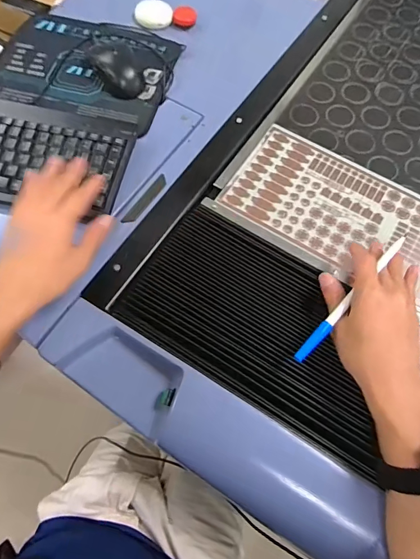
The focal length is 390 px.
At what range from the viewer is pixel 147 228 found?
487 millimetres

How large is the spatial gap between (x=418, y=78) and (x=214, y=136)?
33.5 centimetres

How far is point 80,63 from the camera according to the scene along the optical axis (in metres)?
0.593

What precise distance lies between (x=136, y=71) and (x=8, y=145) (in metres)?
0.210

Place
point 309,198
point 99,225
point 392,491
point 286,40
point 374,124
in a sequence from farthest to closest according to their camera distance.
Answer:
point 286,40
point 374,124
point 309,198
point 99,225
point 392,491

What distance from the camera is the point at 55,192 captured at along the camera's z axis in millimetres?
402

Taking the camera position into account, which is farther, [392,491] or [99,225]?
[99,225]

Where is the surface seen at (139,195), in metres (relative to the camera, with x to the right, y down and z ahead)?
(-0.089, -0.106, 0.502)

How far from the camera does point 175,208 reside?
1.643ft

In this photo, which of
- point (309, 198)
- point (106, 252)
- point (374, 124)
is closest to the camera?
point (106, 252)

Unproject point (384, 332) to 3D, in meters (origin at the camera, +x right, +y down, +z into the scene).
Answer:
(0.157, 0.048, 0.352)

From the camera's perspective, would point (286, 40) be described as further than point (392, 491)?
Yes

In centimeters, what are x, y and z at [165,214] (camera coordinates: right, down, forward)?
(-5.7, -8.2, 49.7)

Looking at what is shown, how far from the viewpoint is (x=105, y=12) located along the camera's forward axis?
654 millimetres

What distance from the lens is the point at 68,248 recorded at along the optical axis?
39.0cm

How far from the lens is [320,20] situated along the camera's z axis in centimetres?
65.9

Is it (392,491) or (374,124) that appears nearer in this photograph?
(392,491)

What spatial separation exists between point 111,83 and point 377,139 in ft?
1.265

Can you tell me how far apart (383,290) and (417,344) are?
0.057 meters

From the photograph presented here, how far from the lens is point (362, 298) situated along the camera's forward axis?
0.365 meters

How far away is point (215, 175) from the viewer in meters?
0.523

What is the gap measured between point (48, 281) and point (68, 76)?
366 millimetres

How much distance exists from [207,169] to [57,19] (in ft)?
1.224
